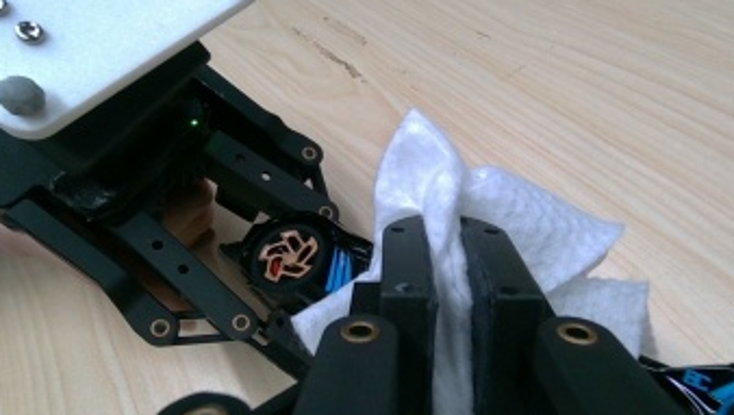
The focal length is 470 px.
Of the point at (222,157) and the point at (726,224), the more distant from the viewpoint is the point at (726,224).
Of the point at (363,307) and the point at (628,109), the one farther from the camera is the point at (628,109).
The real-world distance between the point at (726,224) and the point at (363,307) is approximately 17.1 centimeters.
